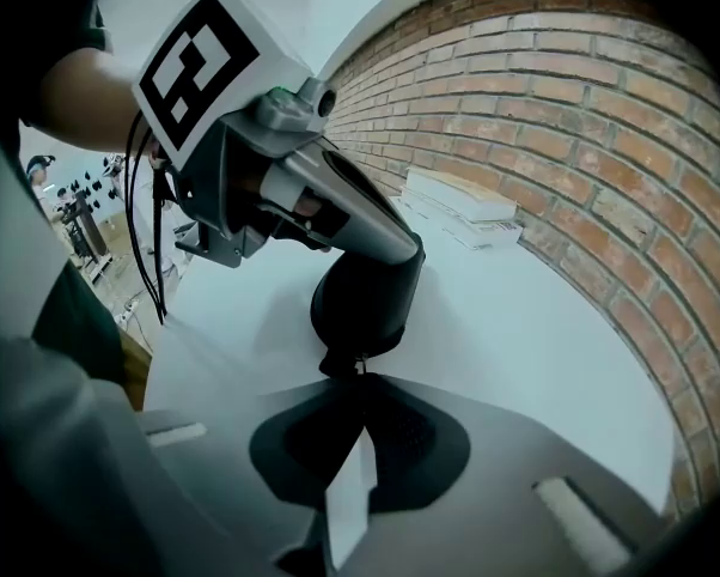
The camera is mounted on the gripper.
the case near (361, 308) distance to camera:
11 cm.
depth reading for the surface at (270, 186):
10 cm.
viewer distance to the surface at (321, 199):
10 cm.
the surface at (208, 369) depth (from camera):
12 cm.
the surface at (486, 207) depth:
25 cm.
